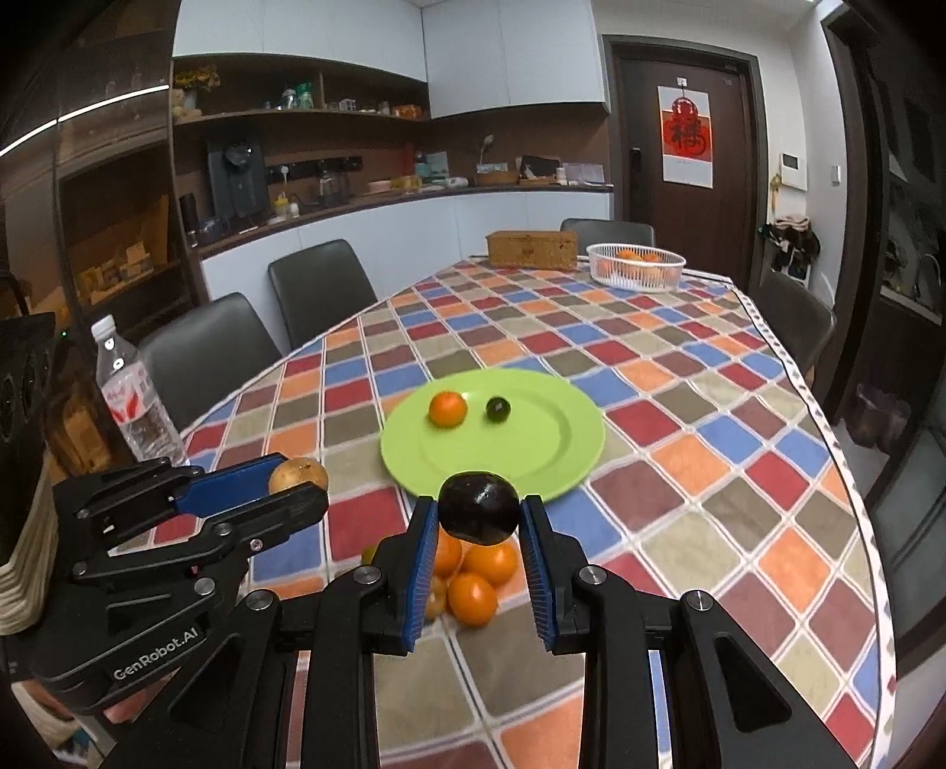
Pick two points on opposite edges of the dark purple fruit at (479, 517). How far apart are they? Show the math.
Physical size ≈ 2.6 cm
Edges: (479, 471), (479, 545)
Size in pixels = 545 − 471 = 74 px
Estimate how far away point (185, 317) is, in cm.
71.0
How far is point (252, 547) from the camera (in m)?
0.10
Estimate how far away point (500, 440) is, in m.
0.36
